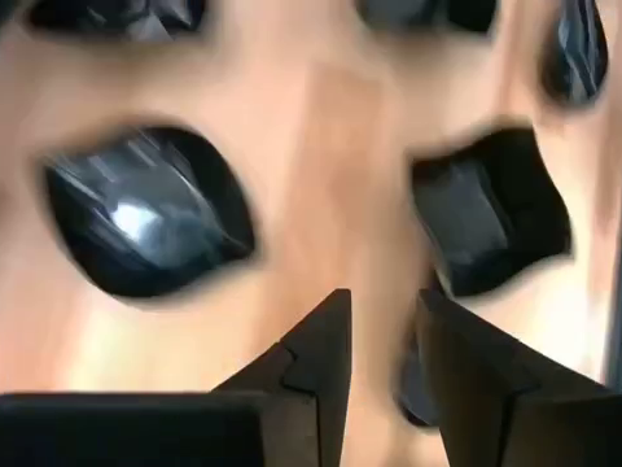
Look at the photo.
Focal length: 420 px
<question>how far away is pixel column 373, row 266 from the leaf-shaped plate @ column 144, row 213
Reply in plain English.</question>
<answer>0.124 meters</answer>
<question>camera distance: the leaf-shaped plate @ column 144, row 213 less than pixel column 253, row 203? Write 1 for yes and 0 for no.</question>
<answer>1</answer>
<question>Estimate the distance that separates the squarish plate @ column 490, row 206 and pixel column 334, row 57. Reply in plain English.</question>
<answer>My estimate is 0.126 meters.</answer>
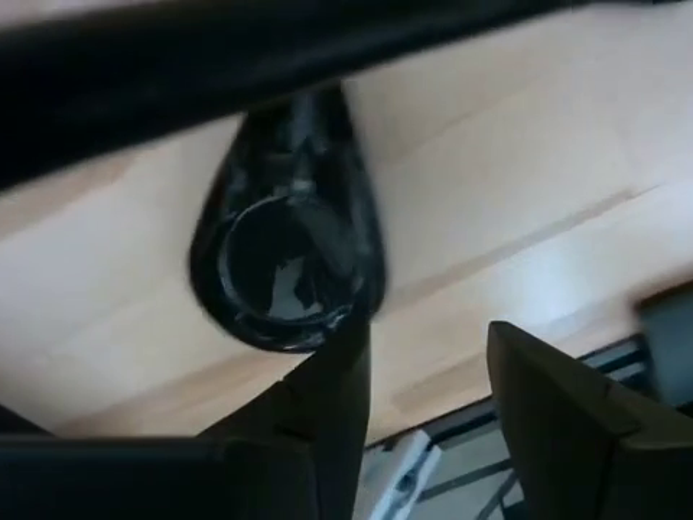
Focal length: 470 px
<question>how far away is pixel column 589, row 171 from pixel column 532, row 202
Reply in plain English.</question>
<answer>0.017 meters</answer>
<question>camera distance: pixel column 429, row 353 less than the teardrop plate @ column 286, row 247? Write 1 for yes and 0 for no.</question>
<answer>0</answer>
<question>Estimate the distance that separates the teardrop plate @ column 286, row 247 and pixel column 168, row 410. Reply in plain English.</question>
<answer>My estimate is 0.085 meters.</answer>
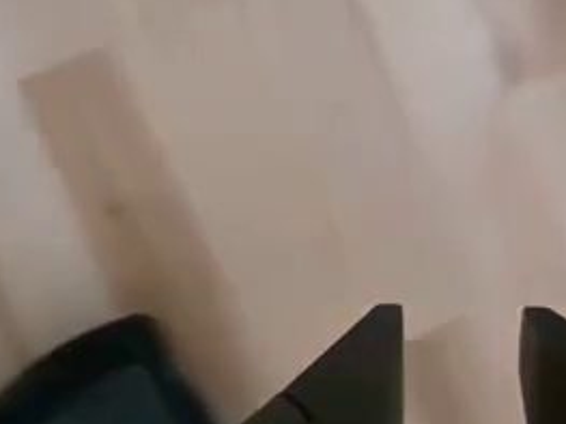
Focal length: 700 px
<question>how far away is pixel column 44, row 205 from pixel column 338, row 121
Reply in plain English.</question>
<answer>0.120 meters</answer>
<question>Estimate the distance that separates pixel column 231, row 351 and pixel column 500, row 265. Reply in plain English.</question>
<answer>My estimate is 0.115 meters.</answer>
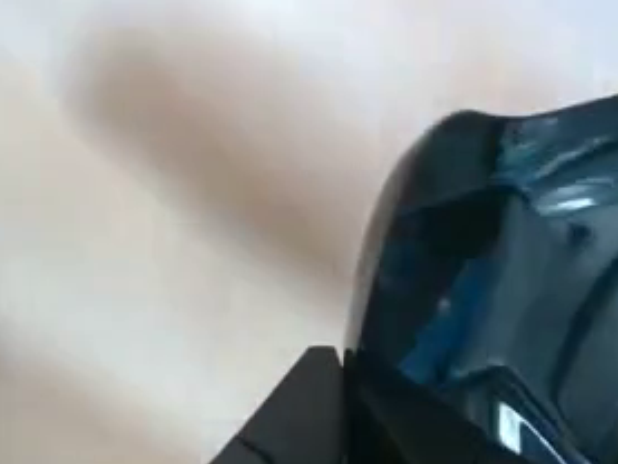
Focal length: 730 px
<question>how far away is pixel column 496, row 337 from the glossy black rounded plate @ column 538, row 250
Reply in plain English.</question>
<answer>0.016 meters</answer>
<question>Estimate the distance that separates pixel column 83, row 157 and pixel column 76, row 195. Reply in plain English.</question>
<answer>My estimate is 0.009 meters.</answer>
